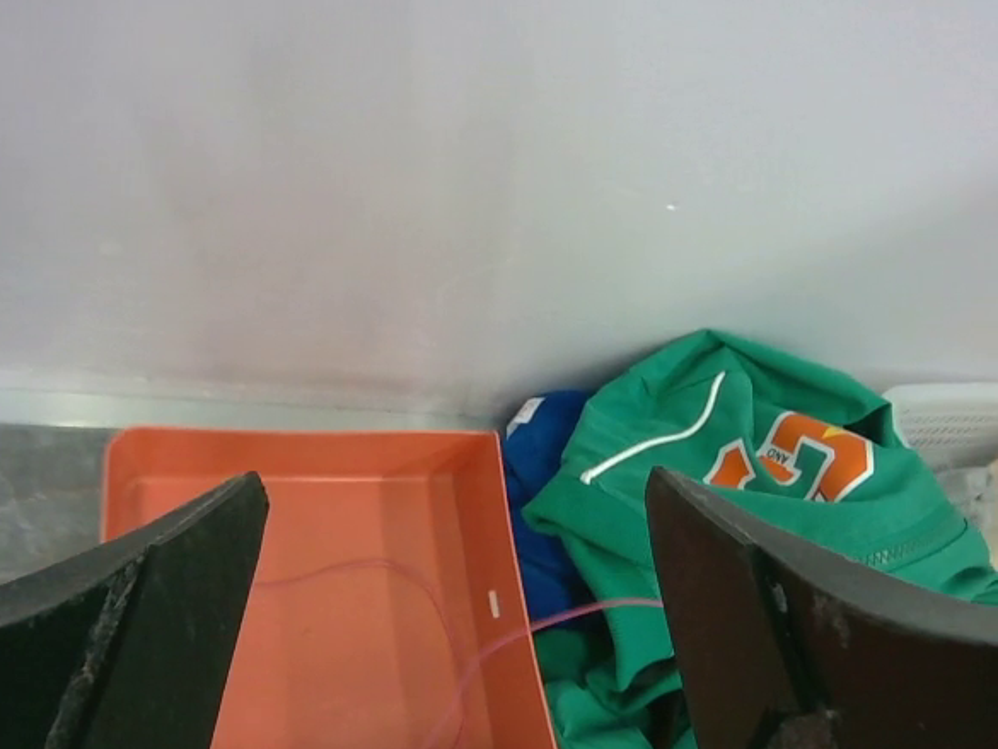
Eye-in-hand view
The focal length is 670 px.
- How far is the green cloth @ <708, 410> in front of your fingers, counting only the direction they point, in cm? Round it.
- 17 centimeters
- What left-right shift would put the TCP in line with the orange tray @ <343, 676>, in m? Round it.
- left 0.06 meters
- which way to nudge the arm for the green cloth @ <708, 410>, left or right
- right
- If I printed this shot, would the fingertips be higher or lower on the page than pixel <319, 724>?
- higher
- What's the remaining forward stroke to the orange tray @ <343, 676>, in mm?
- 32 millimeters
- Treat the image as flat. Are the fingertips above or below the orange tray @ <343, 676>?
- above
